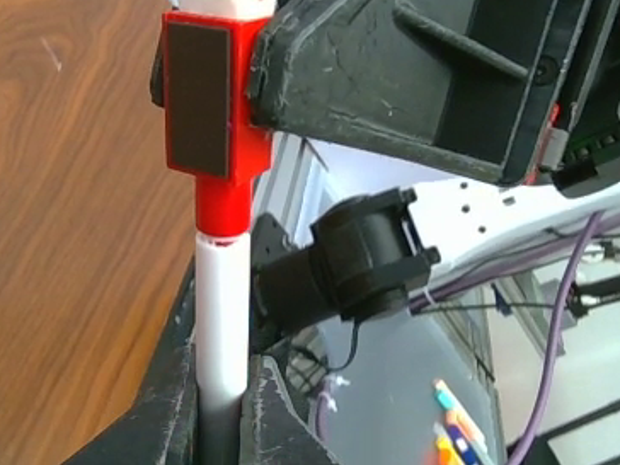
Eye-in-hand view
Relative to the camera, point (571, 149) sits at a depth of 27.6 centimetres.
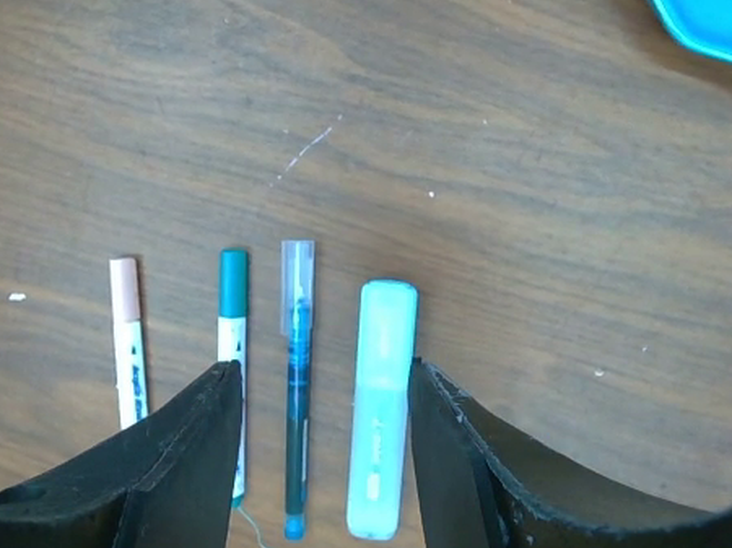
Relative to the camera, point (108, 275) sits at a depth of 30.0 centimetres.
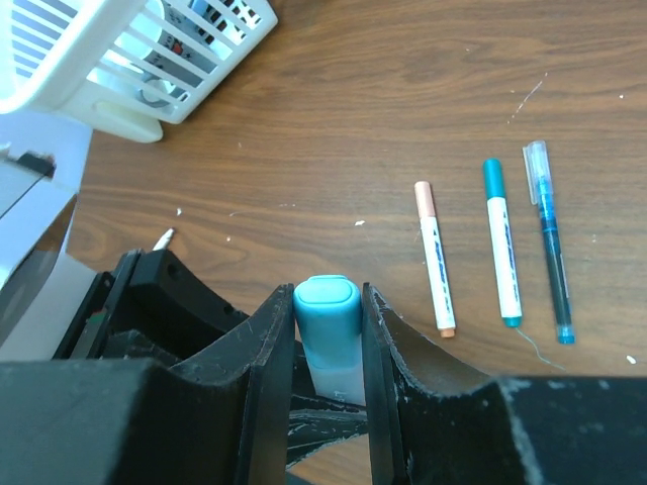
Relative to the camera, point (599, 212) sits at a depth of 26.4 centimetres.
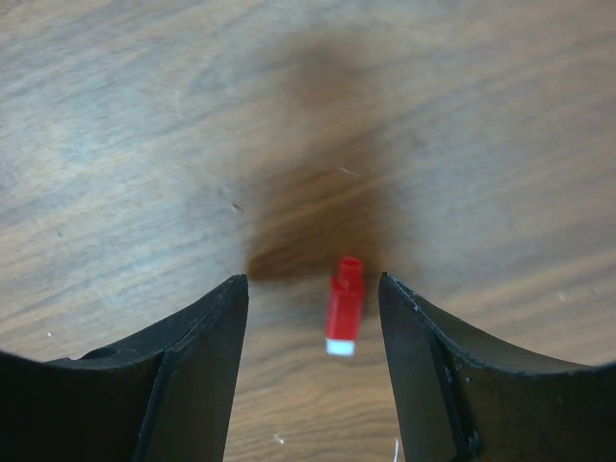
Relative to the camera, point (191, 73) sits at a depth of 12.7 centimetres.
